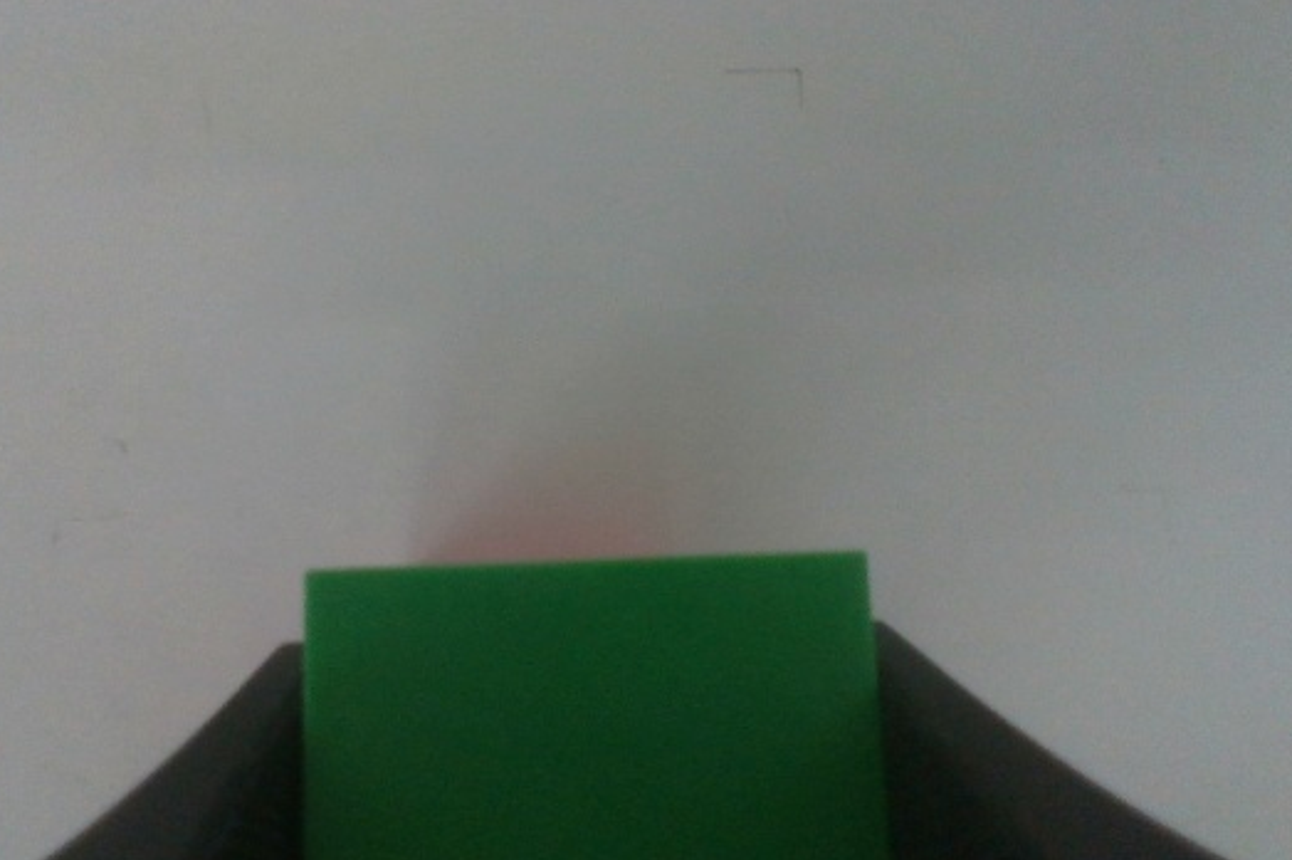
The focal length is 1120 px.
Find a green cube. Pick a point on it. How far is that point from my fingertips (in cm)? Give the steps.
Where the fingertips would meet: pixel (605, 714), depth ≈ 11.9 cm
Green cube: pixel (594, 722), depth ≈ 10.6 cm
Ahead = object depth − fingertip depth = 10.6 − 11.9 = -1.3 cm
Right of the fingertips ≈ -0.1 cm
Down from the fingertips ≈ -0.2 cm
Straight-line distance = √(ahead² + right² + down²) = √((-1.3)² + (-0.1)² + (-0.2)²) = 1.3 cm
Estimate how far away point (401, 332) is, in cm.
21.0
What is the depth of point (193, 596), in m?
0.202
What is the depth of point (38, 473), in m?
0.205
